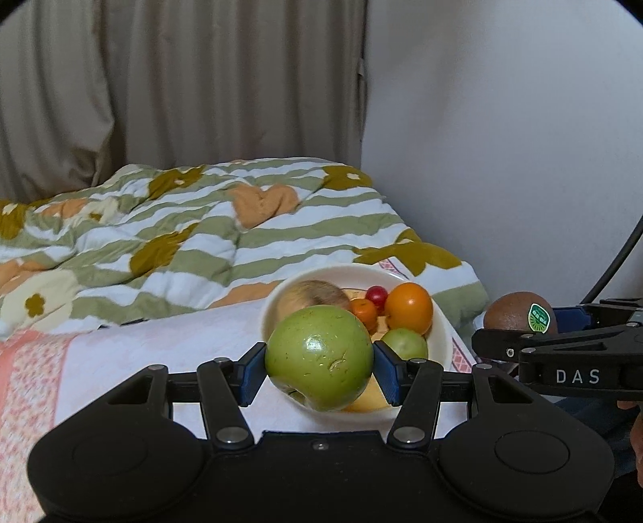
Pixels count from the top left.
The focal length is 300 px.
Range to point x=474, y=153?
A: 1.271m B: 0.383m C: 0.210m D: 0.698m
D
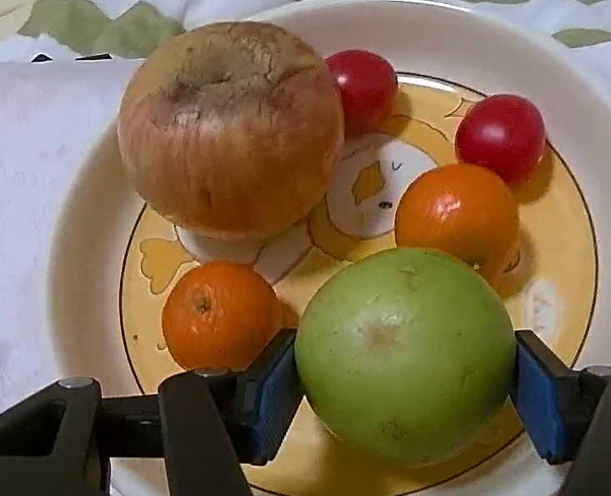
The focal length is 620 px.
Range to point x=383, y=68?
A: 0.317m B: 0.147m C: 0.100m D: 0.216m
D
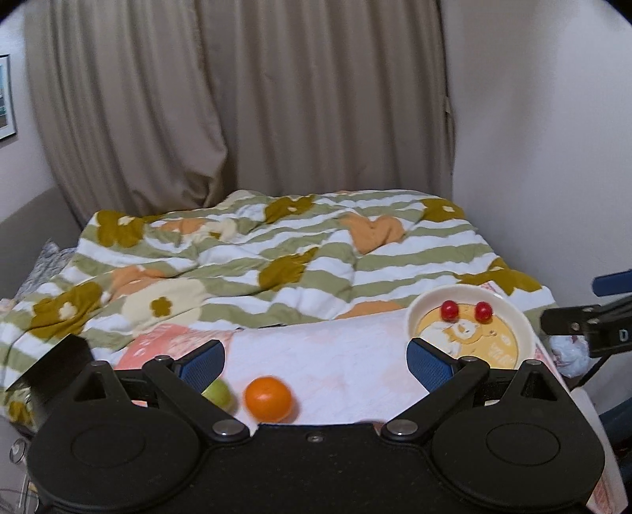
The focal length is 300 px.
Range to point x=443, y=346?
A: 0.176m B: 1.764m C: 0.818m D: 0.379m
D
